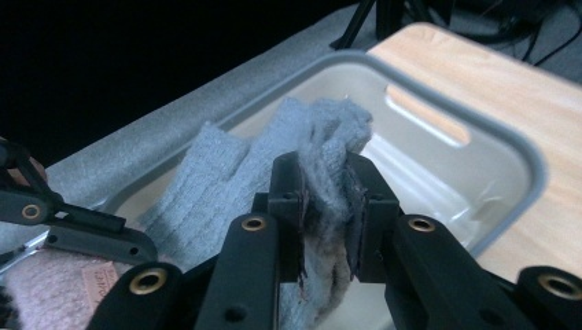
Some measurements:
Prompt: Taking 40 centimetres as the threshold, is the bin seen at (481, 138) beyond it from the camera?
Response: nope

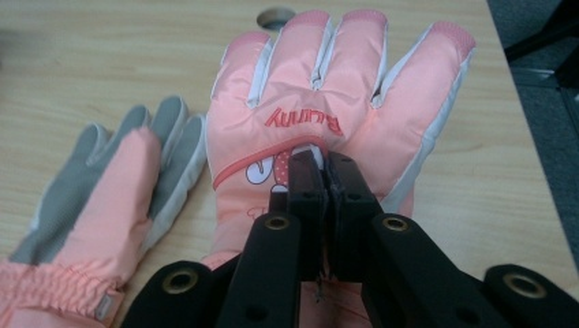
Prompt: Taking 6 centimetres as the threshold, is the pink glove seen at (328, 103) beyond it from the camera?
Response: yep

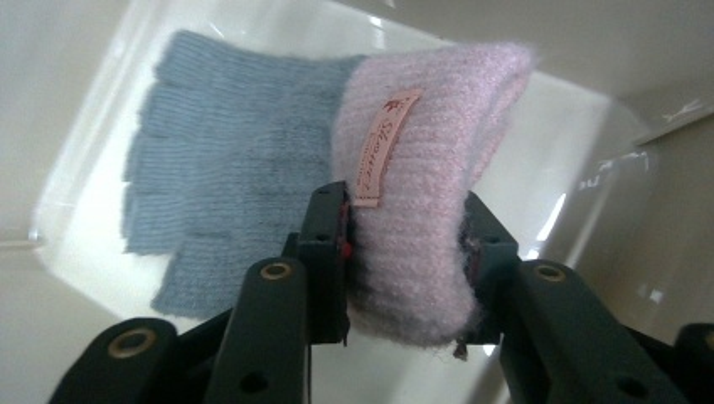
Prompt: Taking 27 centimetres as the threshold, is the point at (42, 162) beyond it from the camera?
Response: nope

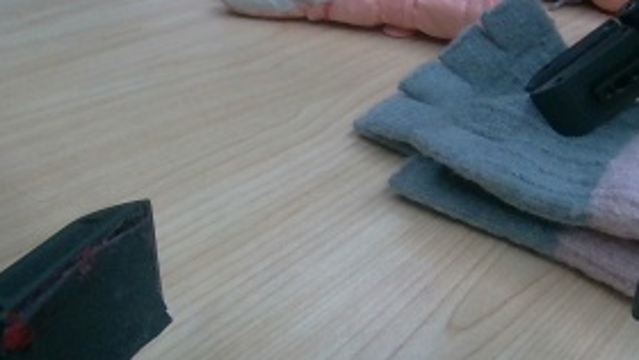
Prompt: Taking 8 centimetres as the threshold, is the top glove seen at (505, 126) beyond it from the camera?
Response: yep

